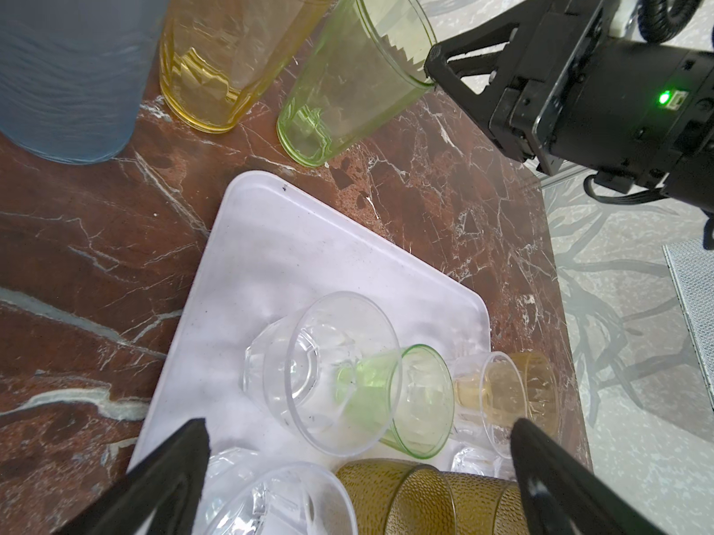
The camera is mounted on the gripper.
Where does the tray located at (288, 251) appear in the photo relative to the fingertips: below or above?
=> The tray located at (288, 251) appears above the fingertips in the photo.
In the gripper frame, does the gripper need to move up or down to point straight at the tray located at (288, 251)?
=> Move down.
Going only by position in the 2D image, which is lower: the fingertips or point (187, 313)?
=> In the 2D image, the fingertips appear lower than point (187, 313).
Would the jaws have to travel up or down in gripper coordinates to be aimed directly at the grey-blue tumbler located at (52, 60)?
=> Go up.
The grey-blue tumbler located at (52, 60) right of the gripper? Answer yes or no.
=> No
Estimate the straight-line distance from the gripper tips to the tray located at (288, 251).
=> 19.1 cm, roughly.
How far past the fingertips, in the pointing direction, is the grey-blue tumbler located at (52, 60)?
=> 7.7 cm from the fingertips.
